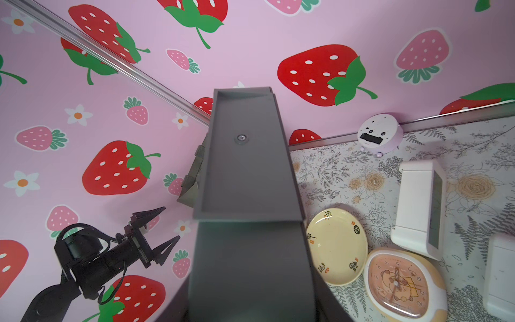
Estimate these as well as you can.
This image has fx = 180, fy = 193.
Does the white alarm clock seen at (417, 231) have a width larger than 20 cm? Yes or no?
No.
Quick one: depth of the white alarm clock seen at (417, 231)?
I'd estimate 26.6 cm.
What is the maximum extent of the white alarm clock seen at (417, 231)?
It's 13.5 cm long.
